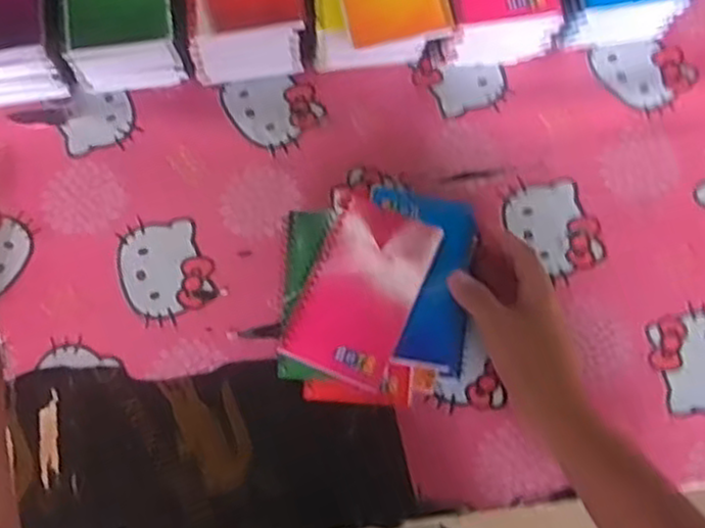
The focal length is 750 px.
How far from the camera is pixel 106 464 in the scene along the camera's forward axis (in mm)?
577

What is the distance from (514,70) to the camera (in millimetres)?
661

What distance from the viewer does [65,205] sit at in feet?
2.049

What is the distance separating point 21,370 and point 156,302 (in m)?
0.117

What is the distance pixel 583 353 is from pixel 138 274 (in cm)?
36.7

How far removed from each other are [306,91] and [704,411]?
417 mm

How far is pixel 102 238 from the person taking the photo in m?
0.616

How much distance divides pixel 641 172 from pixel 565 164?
0.065m

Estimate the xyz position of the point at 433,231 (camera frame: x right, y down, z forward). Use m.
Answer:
(0.061, -0.025, 0.576)

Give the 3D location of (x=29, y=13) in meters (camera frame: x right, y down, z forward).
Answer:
(-0.253, -0.196, 0.583)

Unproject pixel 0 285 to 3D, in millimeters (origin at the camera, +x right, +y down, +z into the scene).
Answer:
(-286, 17, 602)

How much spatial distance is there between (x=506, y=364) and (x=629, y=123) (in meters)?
0.267

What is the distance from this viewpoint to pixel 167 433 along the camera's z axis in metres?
0.584

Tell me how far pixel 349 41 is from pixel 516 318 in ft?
0.826

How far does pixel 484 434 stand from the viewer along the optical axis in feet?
1.937

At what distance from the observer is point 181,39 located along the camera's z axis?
0.602 m

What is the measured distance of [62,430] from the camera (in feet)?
1.910

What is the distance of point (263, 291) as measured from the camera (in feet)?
1.999
